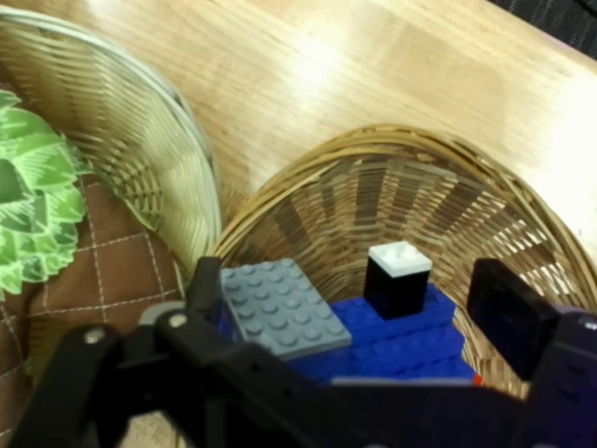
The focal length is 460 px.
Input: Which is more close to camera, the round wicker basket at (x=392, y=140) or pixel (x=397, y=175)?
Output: the round wicker basket at (x=392, y=140)
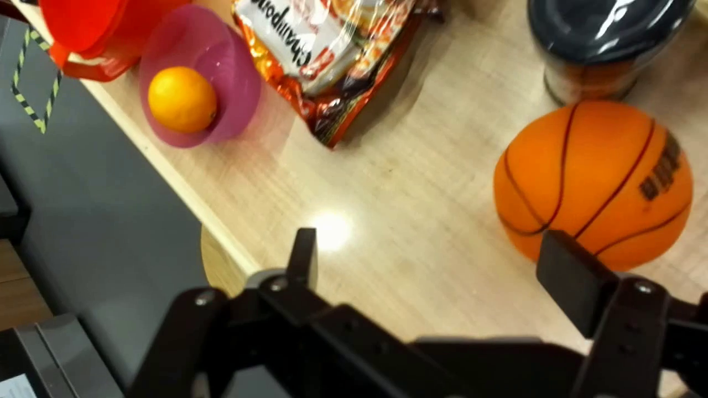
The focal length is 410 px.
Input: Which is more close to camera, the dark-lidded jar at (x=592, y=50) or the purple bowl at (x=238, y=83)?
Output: the dark-lidded jar
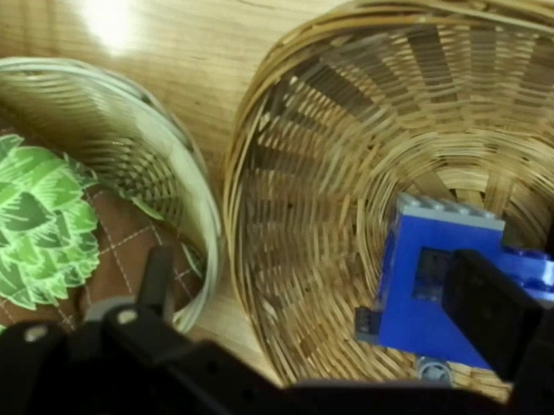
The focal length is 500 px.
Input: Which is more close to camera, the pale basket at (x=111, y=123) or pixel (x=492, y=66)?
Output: pixel (x=492, y=66)
